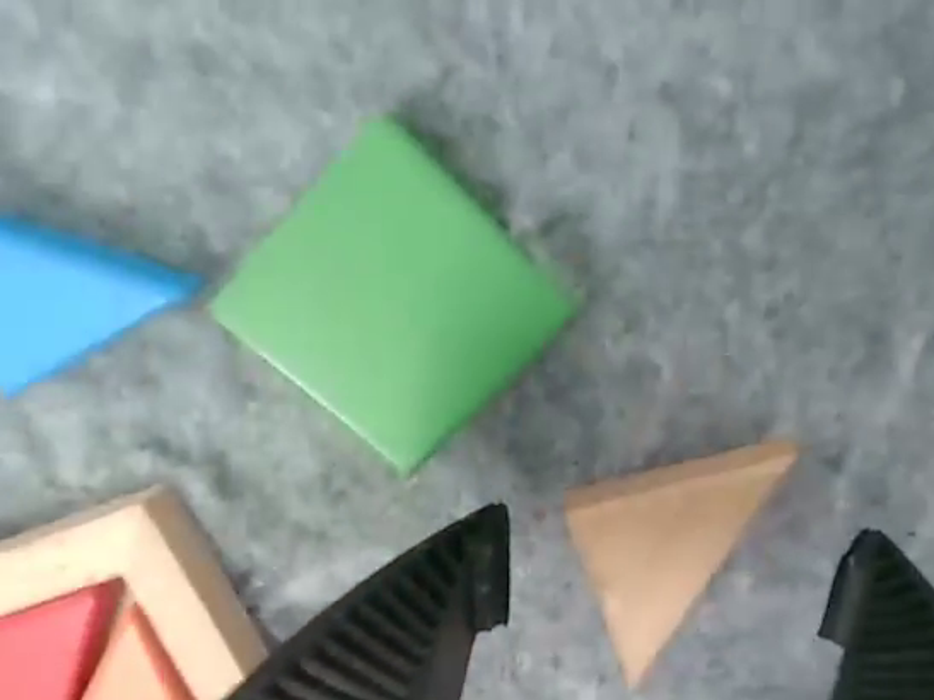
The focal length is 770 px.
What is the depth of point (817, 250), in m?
0.11
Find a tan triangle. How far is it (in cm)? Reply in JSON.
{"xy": [670, 536], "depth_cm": 12.3}
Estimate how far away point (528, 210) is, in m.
0.11
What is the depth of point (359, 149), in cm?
10.6
